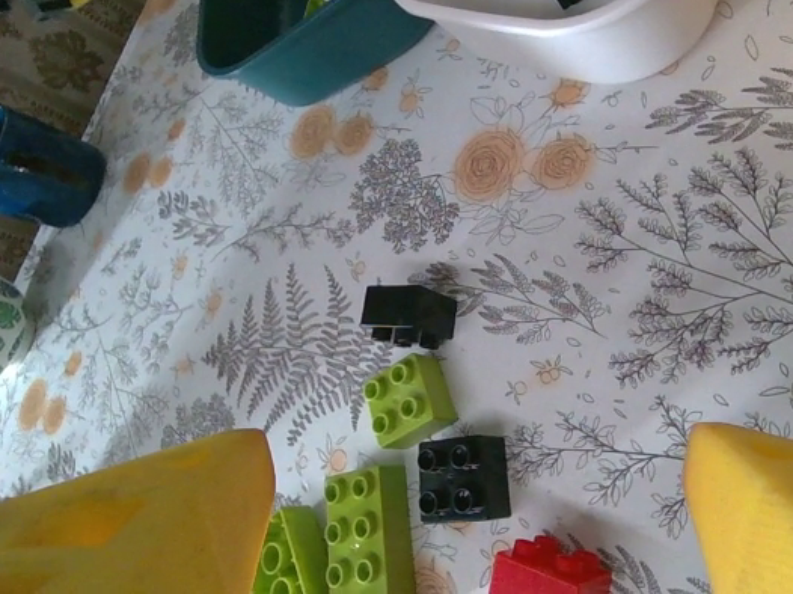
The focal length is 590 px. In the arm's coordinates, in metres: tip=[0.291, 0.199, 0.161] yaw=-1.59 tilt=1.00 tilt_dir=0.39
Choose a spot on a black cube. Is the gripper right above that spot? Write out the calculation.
Black cube: at (465, 475)
Spot straight below the gripper: (695, 482)
Offset right in the image ≈ -0.082 m
Offset up in the image ≈ 0.005 m
Image right, in the arm's axes = (cos(yaw), sin(yaw)) = (cos(-1.59), sin(-1.59)) = (-0.019, -1.000)
Image up, in the arm's axes = (-sin(yaw), cos(yaw)) = (1.000, -0.019)
Move = offset right × image right + offset up × image up = -0.082 × (-0.019, -1.000) + 0.005 × (1.000, -0.019) = (0.007, 0.082) m
Target = tip + move = (0.291, 0.199) + (0.007, 0.082) = (0.298, 0.281) m
Length of the move = √(0.007² + 0.082²) = 0.082 m
Lined up (within 0.02 m)? 0.082 ≥ 0.02, so no
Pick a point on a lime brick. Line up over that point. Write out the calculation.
Lime brick: at (409, 400)
Spot straight below the gripper: (695, 482)
Offset right in the image ≈ -0.109 m
Offset up in the image ≈ 0.037 m
Image right, in the arm's axes = (cos(yaw), sin(yaw)) = (cos(-1.59), sin(-1.59)) = (-0.019, -1.000)
Image up, in the arm's axes = (-sin(yaw), cos(yaw)) = (1.000, -0.019)
Move = offset right × image right + offset up × image up = -0.109 × (-0.019, -1.000) + 0.037 × (1.000, -0.019) = (0.039, 0.108) m
Target = tip + move = (0.291, 0.199) + (0.039, 0.108) = (0.330, 0.307) m
Length of the move = √(0.039² + 0.108²) = 0.115 m
Already lined up (within 0.02 m)? 0.115 ≥ 0.02, so no
